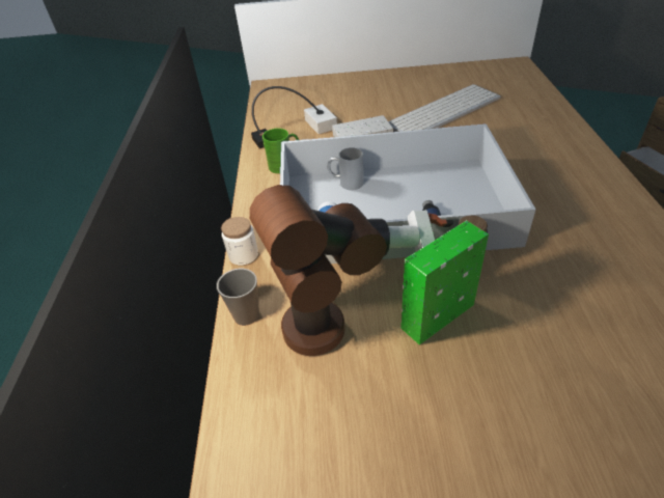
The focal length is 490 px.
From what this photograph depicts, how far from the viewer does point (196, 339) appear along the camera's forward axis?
169.8 centimetres

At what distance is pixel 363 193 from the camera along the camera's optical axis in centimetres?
140.9

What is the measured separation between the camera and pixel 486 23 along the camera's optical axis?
1.923m

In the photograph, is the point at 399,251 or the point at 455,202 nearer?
the point at 399,251

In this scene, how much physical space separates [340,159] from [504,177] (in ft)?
1.461

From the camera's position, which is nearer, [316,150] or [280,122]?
[316,150]

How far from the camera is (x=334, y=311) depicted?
1.056 metres

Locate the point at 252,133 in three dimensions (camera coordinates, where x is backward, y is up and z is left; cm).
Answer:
(-165.3, 39.3, 27.0)

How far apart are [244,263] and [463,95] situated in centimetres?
107.3

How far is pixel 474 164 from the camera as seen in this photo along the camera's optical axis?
1.478 m

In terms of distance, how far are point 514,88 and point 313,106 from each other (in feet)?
2.522

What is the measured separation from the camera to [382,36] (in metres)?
1.936

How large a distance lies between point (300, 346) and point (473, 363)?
0.353 meters

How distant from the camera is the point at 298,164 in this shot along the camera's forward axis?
1.470 m

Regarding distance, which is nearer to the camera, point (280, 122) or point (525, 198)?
point (525, 198)

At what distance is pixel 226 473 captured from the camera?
85.3 centimetres

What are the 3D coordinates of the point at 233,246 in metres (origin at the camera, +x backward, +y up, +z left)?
(-1.179, 0.006, 0.238)
